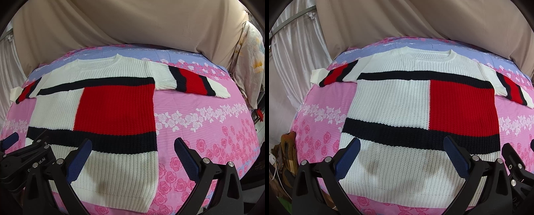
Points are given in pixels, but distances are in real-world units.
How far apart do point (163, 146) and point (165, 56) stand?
458mm

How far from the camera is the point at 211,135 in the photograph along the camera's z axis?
24.4 centimetres

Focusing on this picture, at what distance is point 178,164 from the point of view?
208mm

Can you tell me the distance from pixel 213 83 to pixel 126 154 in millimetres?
488

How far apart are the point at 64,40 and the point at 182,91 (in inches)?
31.14

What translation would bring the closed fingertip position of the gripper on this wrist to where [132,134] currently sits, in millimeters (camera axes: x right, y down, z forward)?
(-3, 20, 121)

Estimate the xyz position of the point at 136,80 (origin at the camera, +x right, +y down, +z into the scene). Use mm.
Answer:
(14, -113, 358)

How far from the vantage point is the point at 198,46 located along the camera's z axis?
0.46 m

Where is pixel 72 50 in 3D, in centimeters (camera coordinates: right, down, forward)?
(-45.0, -45.2, 55.6)

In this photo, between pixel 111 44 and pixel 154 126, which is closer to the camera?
pixel 154 126

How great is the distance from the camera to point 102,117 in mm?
275

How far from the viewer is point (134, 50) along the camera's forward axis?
1.655 feet

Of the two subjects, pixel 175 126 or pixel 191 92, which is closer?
pixel 175 126

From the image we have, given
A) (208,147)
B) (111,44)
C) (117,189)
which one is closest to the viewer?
(117,189)

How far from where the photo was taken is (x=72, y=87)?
0.34 m

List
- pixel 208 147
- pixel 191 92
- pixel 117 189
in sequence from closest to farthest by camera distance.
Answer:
1. pixel 117 189
2. pixel 208 147
3. pixel 191 92

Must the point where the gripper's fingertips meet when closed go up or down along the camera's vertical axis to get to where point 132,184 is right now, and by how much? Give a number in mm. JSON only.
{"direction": "down", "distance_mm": 122}

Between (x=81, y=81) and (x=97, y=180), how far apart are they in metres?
0.35

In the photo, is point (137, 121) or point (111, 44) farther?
point (111, 44)

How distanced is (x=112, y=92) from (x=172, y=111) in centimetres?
19.9

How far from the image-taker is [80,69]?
403 millimetres

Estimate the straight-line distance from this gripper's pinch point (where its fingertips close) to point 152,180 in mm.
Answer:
128

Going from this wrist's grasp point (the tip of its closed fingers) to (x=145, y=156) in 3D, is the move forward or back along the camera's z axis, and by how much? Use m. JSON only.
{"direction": "forward", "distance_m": 0.087}

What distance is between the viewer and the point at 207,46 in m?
0.43

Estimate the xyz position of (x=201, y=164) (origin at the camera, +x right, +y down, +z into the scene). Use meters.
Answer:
(0.057, 0.044, 0.062)

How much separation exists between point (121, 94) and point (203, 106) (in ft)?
0.96

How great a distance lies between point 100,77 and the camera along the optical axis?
0.37 meters
